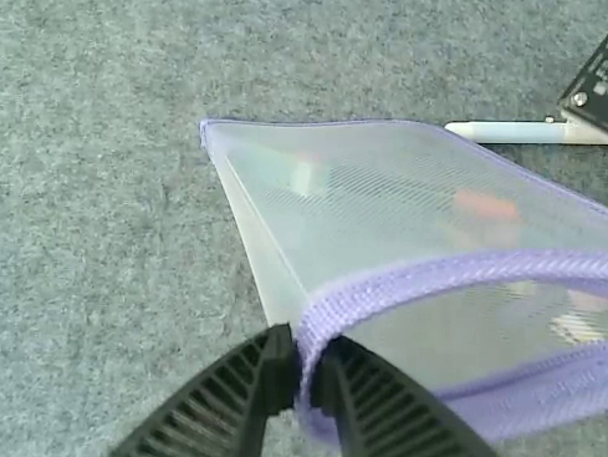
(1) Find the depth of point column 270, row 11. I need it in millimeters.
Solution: About 330 mm.
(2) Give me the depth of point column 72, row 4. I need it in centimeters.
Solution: 31.8 cm from the camera.
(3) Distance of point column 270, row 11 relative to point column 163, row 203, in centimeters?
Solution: Roughly 12.7 cm.
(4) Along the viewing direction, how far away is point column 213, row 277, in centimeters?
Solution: Looks like 29.8 cm.
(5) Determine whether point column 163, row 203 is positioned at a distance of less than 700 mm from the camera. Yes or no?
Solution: Yes.
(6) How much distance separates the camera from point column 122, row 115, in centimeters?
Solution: Close to 30.9 cm.
